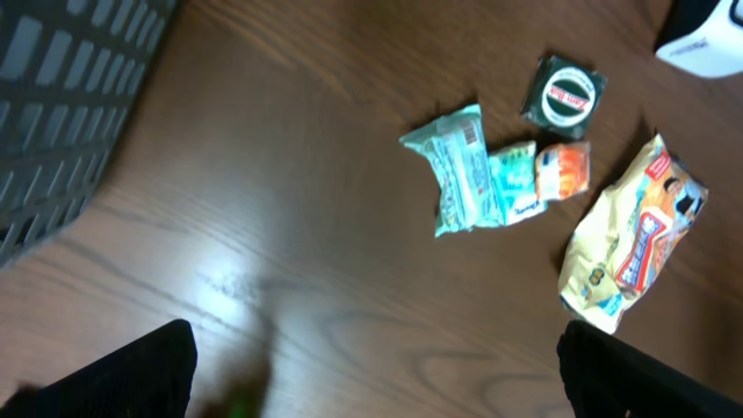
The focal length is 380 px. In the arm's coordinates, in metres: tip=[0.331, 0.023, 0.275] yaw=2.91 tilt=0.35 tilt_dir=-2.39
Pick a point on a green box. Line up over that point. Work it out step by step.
Green box: pixel (564, 94)
Going straight down, the gripper lands at: (315, 195)
Gap right in the image ≈ 0.240 m
Gap up in the image ≈ 0.102 m
Image right, in the arm's axes = (cos(yaw), sin(yaw)) = (cos(2.91), sin(2.91)) = (-0.973, 0.230)
Image up, in the arm's axes = (-sin(yaw), cos(yaw)) = (-0.230, -0.973)
Move = gap right · image right + gap up · image up = 0.240 · (-0.973, 0.230) + 0.102 · (-0.230, -0.973) = (-0.257, -0.044) m
Goal = tip + move = (0.331, 0.023) + (-0.257, -0.044) = (0.074, -0.021) m
Length of the move = √((-0.257)² + (-0.044)²) = 0.261 m
Lined up already (within 0.02 m)? 0.261 ≥ 0.02, so no
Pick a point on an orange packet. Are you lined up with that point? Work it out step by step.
Orange packet: pixel (562, 171)
Going straight down, the gripper lands at: (315, 195)
Gap right in the image ≈ 0.227 m
Gap up in the image ≈ 0.028 m
Image right, in the arm's axes = (cos(yaw), sin(yaw)) = (cos(2.91), sin(2.91)) = (-0.973, 0.230)
Image up, in the arm's axes = (-sin(yaw), cos(yaw)) = (-0.230, -0.973)
Move = gap right · image right + gap up · image up = 0.227 · (-0.973, 0.230) + 0.028 · (-0.230, -0.973) = (-0.227, 0.025) m
Goal = tip + move = (0.331, 0.023) + (-0.227, 0.025) = (0.104, 0.048) m
Length of the move = √((-0.227)² + 0.025²) = 0.228 m
Lined up (within 0.02 m)? 0.228 ≥ 0.02, so no
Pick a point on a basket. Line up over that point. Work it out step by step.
Basket: pixel (58, 94)
Going straight down, the gripper lands at: (315, 195)
Gap right in the image ≈ -0.144 m
Gap up in the image ≈ 0.074 m
Image right, in the arm's axes = (cos(yaw), sin(yaw)) = (cos(2.91), sin(2.91)) = (-0.973, 0.230)
Image up, in the arm's axes = (-sin(yaw), cos(yaw)) = (-0.230, -0.973)
Move = gap right · image right + gap up · image up = -0.144 · (-0.973, 0.230) + 0.074 · (-0.230, -0.973) = (0.123, -0.105) m
Goal = tip + move = (0.331, 0.023) + (0.123, -0.105) = (0.454, -0.082) m
Length of the move = √(0.123² + (-0.105)²) = 0.162 m
Lined up already (within 0.02 m)? 0.162 ≥ 0.02, so no
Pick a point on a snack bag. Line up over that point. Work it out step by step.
Snack bag: pixel (628, 237)
Going straight down, the gripper lands at: (315, 195)
Gap right in the image ≈ 0.322 m
Gap up in the image ≈ -0.042 m
Image right, in the arm's axes = (cos(yaw), sin(yaw)) = (cos(2.91), sin(2.91)) = (-0.973, 0.230)
Image up, in the arm's axes = (-sin(yaw), cos(yaw)) = (-0.230, -0.973)
Move = gap right · image right + gap up · image up = 0.322 · (-0.973, 0.230) + (-0.042) · (-0.230, -0.973) = (-0.304, 0.115) m
Goal = tip + move = (0.331, 0.023) + (-0.304, 0.115) = (0.027, 0.138) m
Length of the move = √((-0.304)² + 0.115²) = 0.325 m
Lined up already (within 0.02 m)? 0.325 ≥ 0.02, so no
